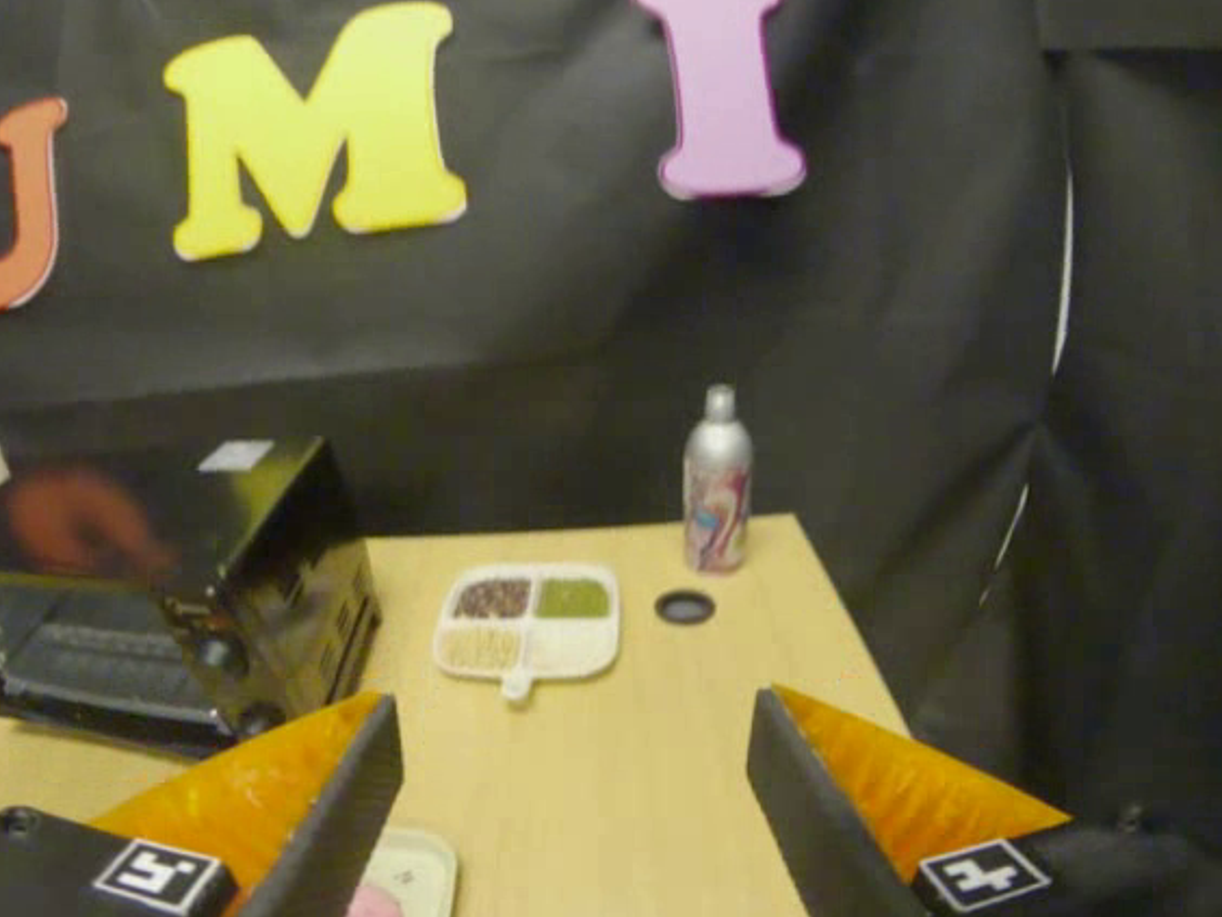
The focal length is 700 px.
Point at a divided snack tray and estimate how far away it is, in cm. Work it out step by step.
Location: (529, 616)
Edge pixels: (436, 633), (618, 633)
Size in pixels = 618 - 436 = 182 px
Real size ~ 16.8 cm
Distance from the camera = focal length * real size / size in pixels = 700 * 16.8 / 182 = 64.6 cm
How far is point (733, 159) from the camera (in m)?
0.684
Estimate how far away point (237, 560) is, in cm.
40.7
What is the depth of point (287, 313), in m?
0.723
